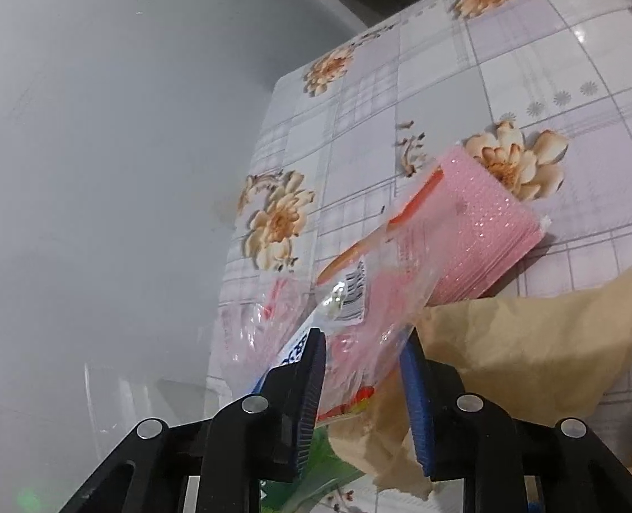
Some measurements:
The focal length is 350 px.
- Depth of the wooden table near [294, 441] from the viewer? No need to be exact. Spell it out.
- not visible
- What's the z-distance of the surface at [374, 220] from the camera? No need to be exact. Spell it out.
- thirty centimetres
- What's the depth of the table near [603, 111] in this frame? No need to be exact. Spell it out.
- sixteen centimetres
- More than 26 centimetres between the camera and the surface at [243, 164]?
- yes
